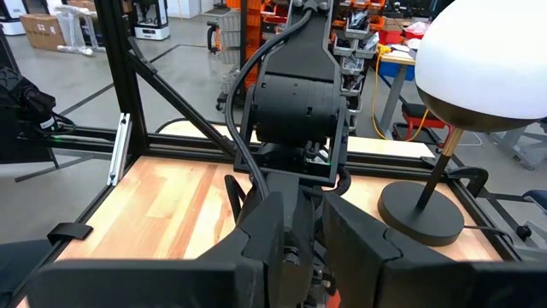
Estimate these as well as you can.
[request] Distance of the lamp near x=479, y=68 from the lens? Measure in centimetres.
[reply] 32.9 centimetres
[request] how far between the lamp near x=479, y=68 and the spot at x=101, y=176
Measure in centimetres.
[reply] 201.5 centimetres
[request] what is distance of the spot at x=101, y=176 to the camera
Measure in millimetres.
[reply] 1775 millimetres
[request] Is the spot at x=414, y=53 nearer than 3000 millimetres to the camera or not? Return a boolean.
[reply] true
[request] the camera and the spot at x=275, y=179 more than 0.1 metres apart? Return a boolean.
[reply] true
